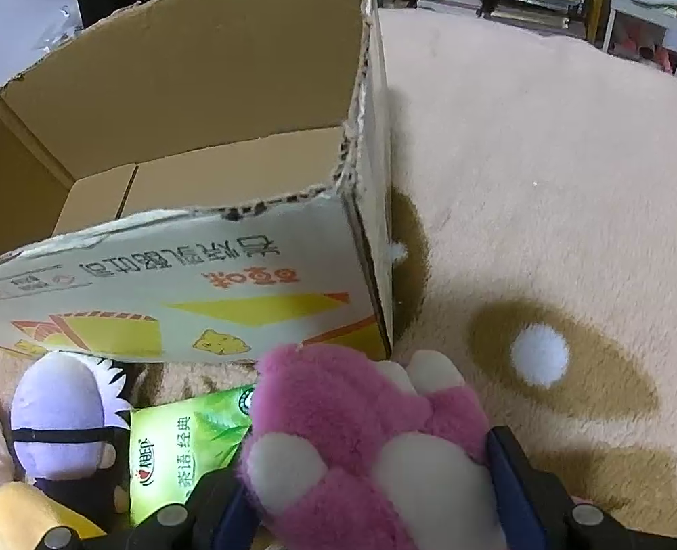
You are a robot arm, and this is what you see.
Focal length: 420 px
Q: Report the depth value at the spot at column 155, row 51. Roughly is fine. Spell it out.
A: Eighteen centimetres
Q: From where this photo was taken, how far away is the spot at column 386, row 308? Roughly is fine. Spell it out.
A: Fourteen centimetres
Q: Under 8 centimetres from the camera, the spot at column 154, row 398? Reply YES or NO.
A: NO
Q: Farther one, the spot at column 533, row 363 or the spot at column 479, row 451?
A: The spot at column 533, row 363
Q: Distance of the spot at column 642, row 477 from the lens? Roughly is fine. Spell it out.
A: Twelve centimetres
Q: How far is the spot at column 434, row 113 from me, looking through this camera? Roughly is fine. Spell it out.
A: Twenty-four centimetres
Q: How long would a straight line from the spot at column 154, row 398 to the spot at column 533, row 363 be? Roughly is fine. Spell it out.
A: Eighteen centimetres
